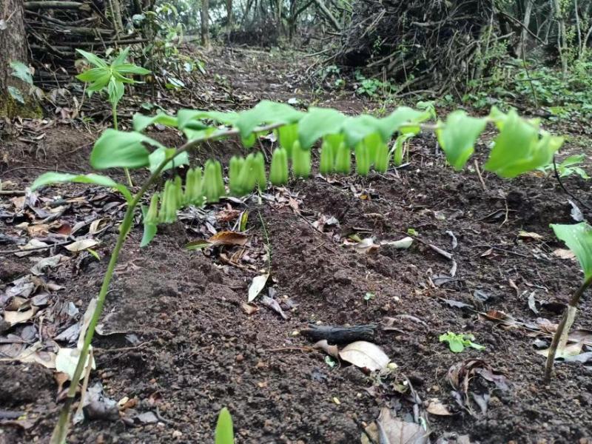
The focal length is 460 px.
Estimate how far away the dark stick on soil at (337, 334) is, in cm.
49.9
